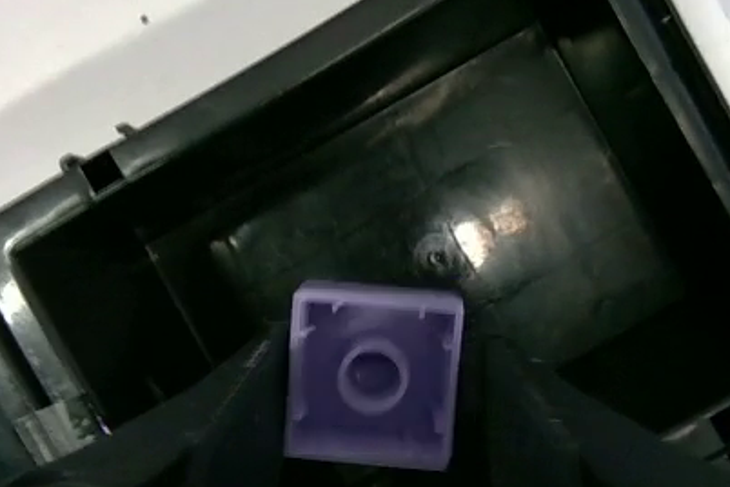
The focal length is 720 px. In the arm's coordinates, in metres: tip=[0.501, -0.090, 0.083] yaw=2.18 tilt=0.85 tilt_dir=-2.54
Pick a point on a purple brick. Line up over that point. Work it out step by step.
Purple brick: pixel (373, 360)
Where the gripper would land: (382, 348)
Gap right in the image ≈ -0.002 m
Gap up in the image ≈ -0.001 m
Image right, in the arm's axes = (cos(yaw), sin(yaw)) = (cos(2.18), sin(2.18)) = (-0.572, 0.820)
Image up, in the arm's axes = (-sin(yaw), cos(yaw)) = (-0.820, -0.572)
Move = gap right × image right + gap up × image up = -0.002 × (-0.572, 0.820) + (-0.001) × (-0.820, -0.572) = (0.002, -0.001) m
Target = tip + move = (0.501, -0.090) + (0.002, -0.001) = (0.503, -0.091) m
Length of the move = √(0.002² + (-0.001)²) = 0.002 m
Lined up before moving (within 0.02 m)? 0.002 < 0.02, so yes
